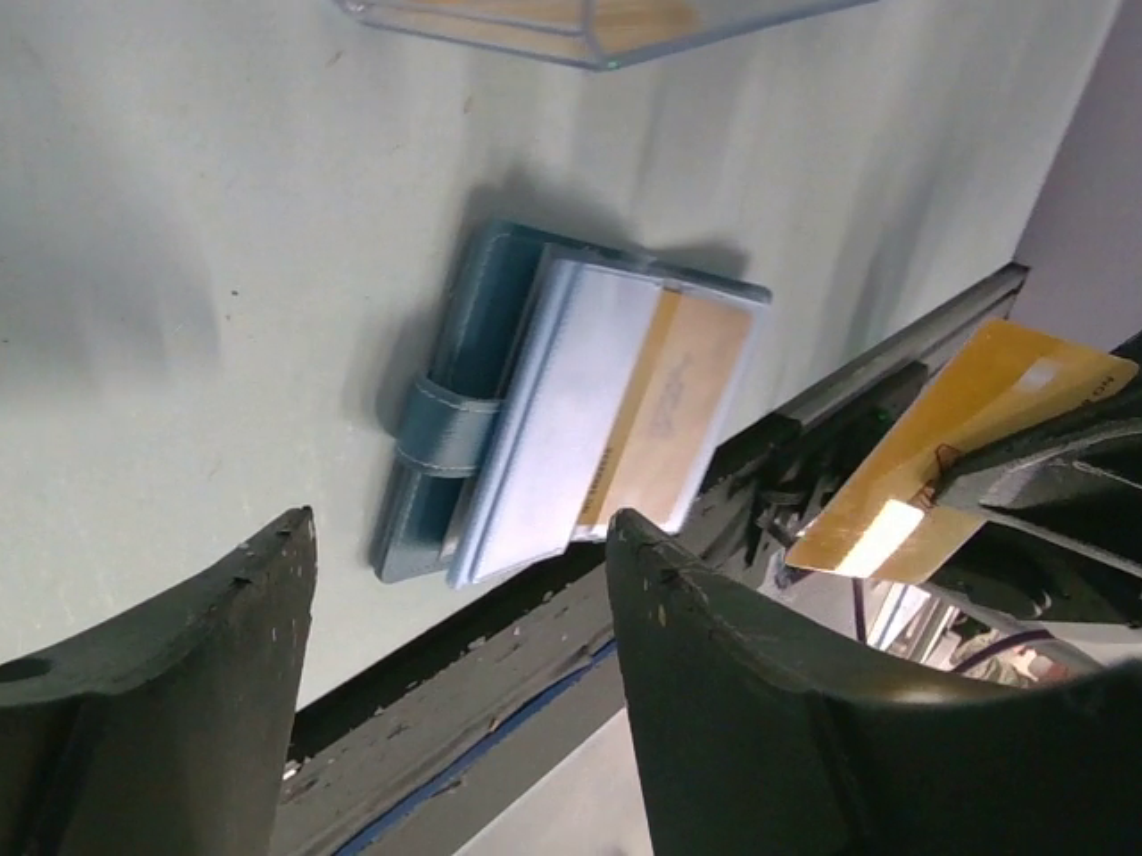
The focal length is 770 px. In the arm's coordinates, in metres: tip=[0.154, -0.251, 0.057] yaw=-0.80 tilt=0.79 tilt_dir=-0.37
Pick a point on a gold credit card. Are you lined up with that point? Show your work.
Gold credit card: pixel (1023, 375)
Spot straight below the gripper: (318, 426)
Error right in the picture ≈ 0.135 m
Error up in the picture ≈ 0.007 m
Picture right, in the arm's axes = (cos(yaw), sin(yaw)) = (cos(-0.80), sin(-0.80)) = (0.697, -0.717)
Picture up, in the arm's axes = (-sin(yaw), cos(yaw)) = (0.717, 0.697)
Move = error right × picture right + error up × picture up = 0.135 × (0.697, -0.717) + 0.007 × (0.717, 0.697) = (0.099, -0.092) m
New position = tip + move = (0.154, -0.251) + (0.099, -0.092) = (0.253, -0.343) m
Distance to move = √(0.099² + (-0.092)²) = 0.135 m
Lined up (within 0.02 m)? 0.135 ≥ 0.02, so no
